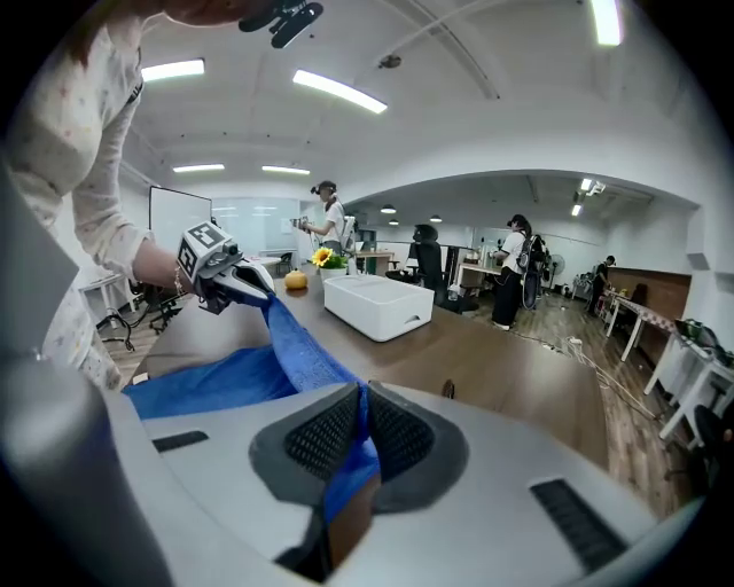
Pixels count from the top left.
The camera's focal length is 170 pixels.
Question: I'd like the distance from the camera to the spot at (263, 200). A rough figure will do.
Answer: Looks like 402 centimetres.

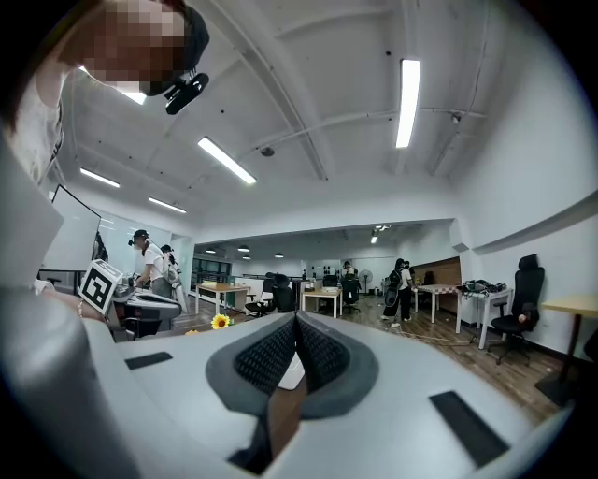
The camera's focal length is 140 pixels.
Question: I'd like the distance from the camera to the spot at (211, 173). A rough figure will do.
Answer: Looks like 306 centimetres.

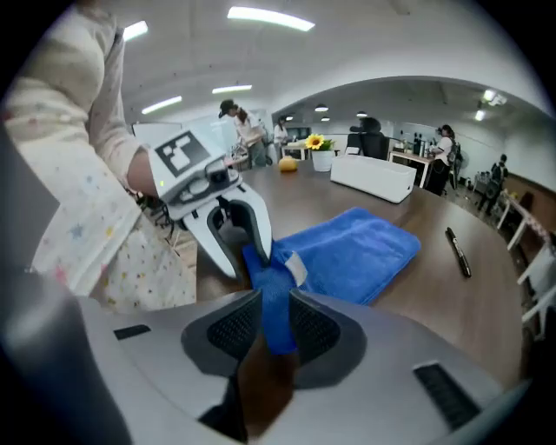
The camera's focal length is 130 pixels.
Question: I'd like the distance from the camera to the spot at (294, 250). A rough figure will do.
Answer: Looks like 19 centimetres.

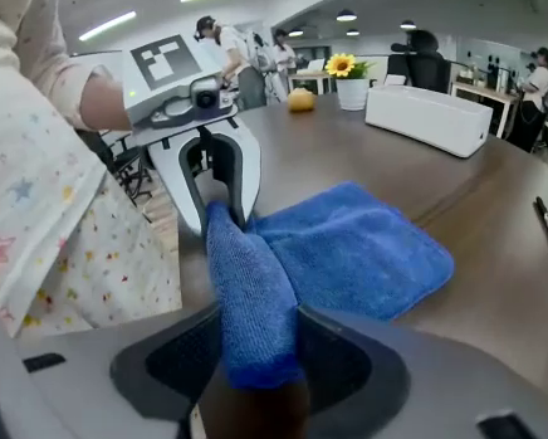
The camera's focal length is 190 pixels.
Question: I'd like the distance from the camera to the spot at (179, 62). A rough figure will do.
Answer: Looks like 13 centimetres.

